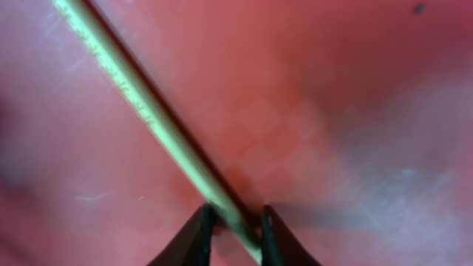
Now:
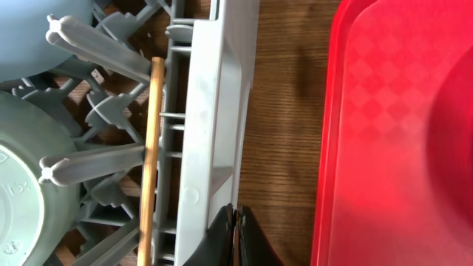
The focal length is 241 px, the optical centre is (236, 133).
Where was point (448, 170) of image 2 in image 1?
out of view
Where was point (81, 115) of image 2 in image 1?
out of view
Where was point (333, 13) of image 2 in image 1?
out of view
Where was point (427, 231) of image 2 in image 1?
out of view
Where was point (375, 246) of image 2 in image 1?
out of view
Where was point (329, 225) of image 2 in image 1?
out of view
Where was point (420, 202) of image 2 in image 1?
out of view
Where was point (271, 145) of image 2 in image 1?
out of view
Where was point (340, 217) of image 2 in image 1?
out of view
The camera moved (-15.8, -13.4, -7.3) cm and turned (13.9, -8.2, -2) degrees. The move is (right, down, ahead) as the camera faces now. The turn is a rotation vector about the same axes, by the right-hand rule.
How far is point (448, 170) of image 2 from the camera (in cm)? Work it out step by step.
Match in image 1: out of view, so can't triangulate
Depth ≈ 15.9 cm
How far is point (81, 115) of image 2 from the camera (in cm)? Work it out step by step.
Match in image 1: out of view, so can't triangulate
Depth ≈ 17.8 cm
